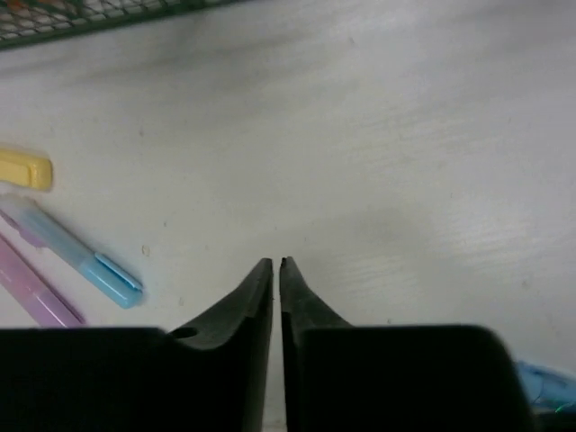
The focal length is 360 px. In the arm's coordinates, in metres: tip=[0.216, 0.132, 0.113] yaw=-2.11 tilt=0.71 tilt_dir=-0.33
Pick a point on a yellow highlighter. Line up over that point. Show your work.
Yellow highlighter: pixel (22, 168)
Spot straight below the gripper: (306, 223)
Gap right in the picture ≈ -0.189 m
Gap up in the picture ≈ 0.039 m
Picture right, in the arm's axes = (cos(yaw), sin(yaw)) = (cos(-2.11), sin(-2.11)) = (-0.513, -0.858)
Picture up, in the arm's axes = (-sin(yaw), cos(yaw)) = (0.858, -0.513)
Move = gap right · picture right + gap up · picture up = -0.189 · (-0.513, -0.858) + 0.039 · (0.858, -0.513) = (0.130, 0.142) m
Target = tip + move = (0.216, 0.132) + (0.130, 0.142) = (0.346, 0.274) m
Distance to move = √(0.130² + 0.142²) = 0.193 m
Lined up before the move (within 0.02 m)? 0.193 ≥ 0.02, so no
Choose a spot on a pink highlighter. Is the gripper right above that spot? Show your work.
Pink highlighter: pixel (19, 278)
Spot straight below the gripper: (306, 223)
Gap right in the picture ≈ -0.216 m
Gap up in the picture ≈ -0.044 m
Picture right, in the arm's axes = (cos(yaw), sin(yaw)) = (cos(-2.11), sin(-2.11)) = (-0.513, -0.858)
Picture up, in the arm's axes = (-sin(yaw), cos(yaw)) = (0.858, -0.513)
Move = gap right · picture right + gap up · picture up = -0.216 · (-0.513, -0.858) + (-0.044) · (0.858, -0.513) = (0.073, 0.208) m
Target = tip + move = (0.216, 0.132) + (0.073, 0.208) = (0.289, 0.340) m
Distance to move = √(0.073² + 0.208²) = 0.220 m
Lined up (within 0.02 m)? 0.220 ≥ 0.02, so no
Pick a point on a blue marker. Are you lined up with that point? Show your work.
Blue marker: pixel (37, 227)
Spot straight below the gripper: (306, 223)
Gap right in the picture ≈ -0.186 m
Gap up in the picture ≈ -0.001 m
Picture right, in the arm's axes = (cos(yaw), sin(yaw)) = (cos(-2.11), sin(-2.11)) = (-0.513, -0.858)
Picture up, in the arm's axes = (-sin(yaw), cos(yaw)) = (0.858, -0.513)
Move = gap right · picture right + gap up · picture up = -0.186 · (-0.513, -0.858) + (-0.001) · (0.858, -0.513) = (0.095, 0.160) m
Target = tip + move = (0.216, 0.132) + (0.095, 0.160) = (0.311, 0.292) m
Distance to move = √(0.095² + 0.160²) = 0.186 m
Lined up (within 0.02 m)? 0.186 ≥ 0.02, so no
